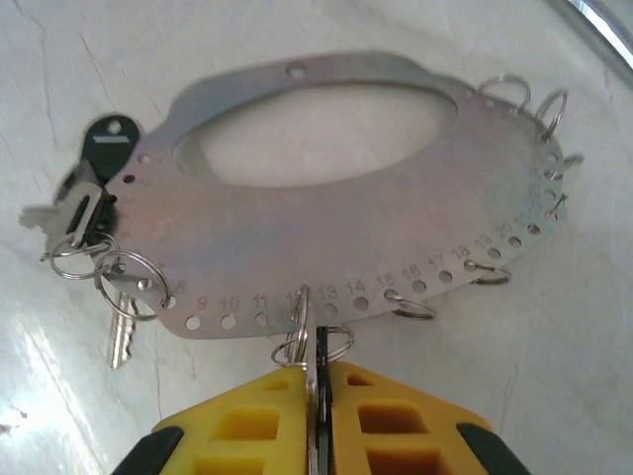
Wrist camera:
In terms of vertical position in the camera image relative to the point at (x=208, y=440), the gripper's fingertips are further up.
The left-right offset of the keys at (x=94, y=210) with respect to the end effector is 69 millimetres left.
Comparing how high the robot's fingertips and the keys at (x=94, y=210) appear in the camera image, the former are lower.
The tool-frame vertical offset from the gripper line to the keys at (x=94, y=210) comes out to 27 millimetres up.
